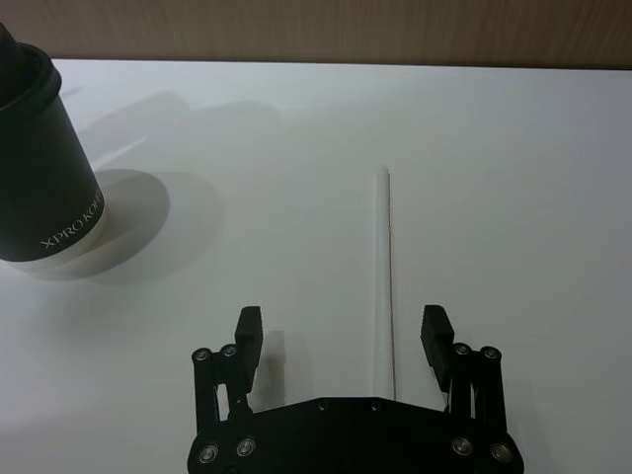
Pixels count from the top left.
Depth estimate for the point at 130,83, please.
(a) 37 cm
(b) 56 cm
Answer: a
So how far away from us is the point at 374,200 in this picture?
(a) 76 cm
(b) 44 cm
(c) 26 cm
Answer: c
Q: distance between the point at 130,83 and the point at 341,92?
(a) 43 cm
(b) 20 cm
Answer: b
How far is the point at 169,155 from where the picture was taken?
(a) 16 cm
(b) 29 cm
(c) 53 cm
Answer: b
Nearer to camera: the point at 341,92, or the point at 23,108?
(a) the point at 341,92
(b) the point at 23,108
Answer: b
